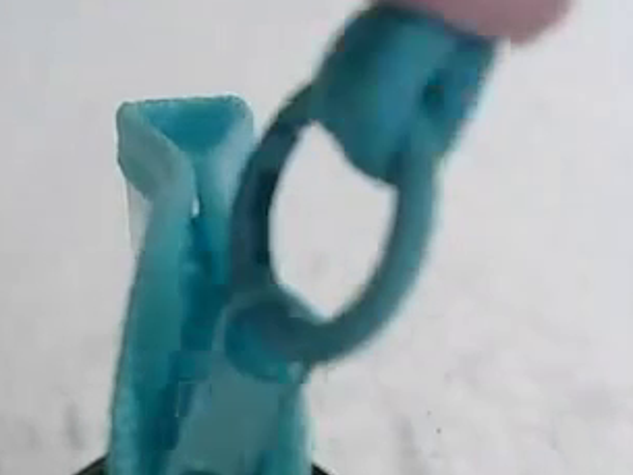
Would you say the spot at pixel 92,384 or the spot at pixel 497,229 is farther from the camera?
The spot at pixel 497,229.
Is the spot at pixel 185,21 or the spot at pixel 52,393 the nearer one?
The spot at pixel 52,393 is closest.
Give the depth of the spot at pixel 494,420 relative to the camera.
Roughly 324mm.
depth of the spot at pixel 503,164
Roughly 354mm.
